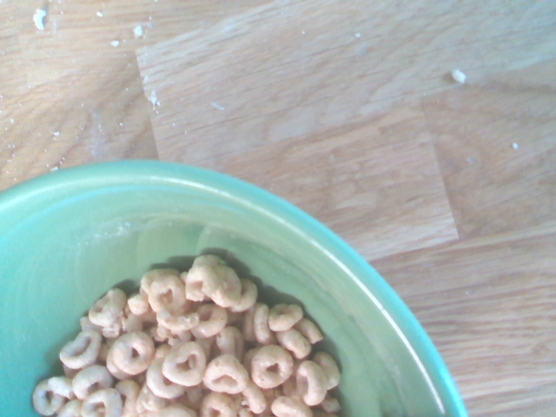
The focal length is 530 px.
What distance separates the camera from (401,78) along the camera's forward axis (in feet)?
0.572

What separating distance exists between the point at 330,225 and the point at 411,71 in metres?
0.057

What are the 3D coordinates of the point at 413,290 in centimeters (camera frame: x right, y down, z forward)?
(4.3, 2.8, 16.8)

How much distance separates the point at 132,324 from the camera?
16.5cm

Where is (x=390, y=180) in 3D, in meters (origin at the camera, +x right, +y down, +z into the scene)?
(0.036, -0.008, 0.172)

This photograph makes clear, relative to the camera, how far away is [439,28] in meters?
0.173

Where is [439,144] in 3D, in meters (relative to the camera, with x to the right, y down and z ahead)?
(0.051, -0.019, 0.170)

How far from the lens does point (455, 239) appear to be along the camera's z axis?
6.57 inches

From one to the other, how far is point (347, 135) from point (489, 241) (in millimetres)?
56

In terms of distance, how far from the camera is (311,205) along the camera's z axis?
17.7 centimetres

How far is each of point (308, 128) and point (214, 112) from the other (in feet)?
0.114

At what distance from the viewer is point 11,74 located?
205 millimetres

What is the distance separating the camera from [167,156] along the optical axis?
0.189m

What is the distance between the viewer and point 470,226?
6.56 inches

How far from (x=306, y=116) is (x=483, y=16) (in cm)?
6.5

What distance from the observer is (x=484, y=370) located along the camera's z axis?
16.2 centimetres

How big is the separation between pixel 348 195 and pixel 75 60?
0.115 meters

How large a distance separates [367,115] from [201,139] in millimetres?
59
